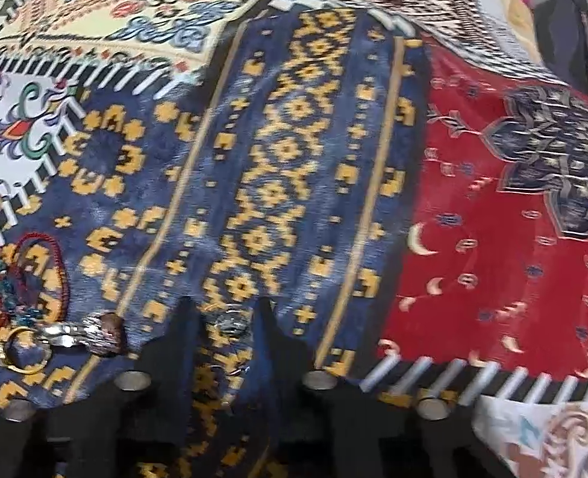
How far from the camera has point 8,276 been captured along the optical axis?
110 millimetres

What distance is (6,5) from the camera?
164mm

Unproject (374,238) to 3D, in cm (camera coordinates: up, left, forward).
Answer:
(0.0, -2.9, 13.1)

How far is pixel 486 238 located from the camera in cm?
11.4

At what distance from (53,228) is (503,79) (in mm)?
217

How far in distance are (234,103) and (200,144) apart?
22 millimetres

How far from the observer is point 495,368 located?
3.25 inches

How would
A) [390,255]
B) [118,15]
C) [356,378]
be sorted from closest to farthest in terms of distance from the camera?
[356,378] < [390,255] < [118,15]

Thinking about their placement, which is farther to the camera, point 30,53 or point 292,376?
point 30,53

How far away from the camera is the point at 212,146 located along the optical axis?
0.140 m

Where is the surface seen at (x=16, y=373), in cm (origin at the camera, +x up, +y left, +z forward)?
(-4.9, 9.2, 9.5)

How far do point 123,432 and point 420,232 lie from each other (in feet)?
0.365

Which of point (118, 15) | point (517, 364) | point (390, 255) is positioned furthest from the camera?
point (118, 15)

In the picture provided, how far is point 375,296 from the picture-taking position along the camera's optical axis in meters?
0.119

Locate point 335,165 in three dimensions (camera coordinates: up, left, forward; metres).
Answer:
(0.027, -0.016, 0.139)

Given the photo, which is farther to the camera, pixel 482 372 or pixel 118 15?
pixel 118 15

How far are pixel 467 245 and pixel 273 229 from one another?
69 mm

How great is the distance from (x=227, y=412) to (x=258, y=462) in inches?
0.89

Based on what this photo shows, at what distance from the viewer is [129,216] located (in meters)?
0.133

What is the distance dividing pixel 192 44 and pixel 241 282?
10.0cm

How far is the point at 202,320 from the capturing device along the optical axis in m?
0.120

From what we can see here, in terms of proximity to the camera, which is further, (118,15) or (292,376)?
(118,15)

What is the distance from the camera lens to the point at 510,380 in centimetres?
7.9
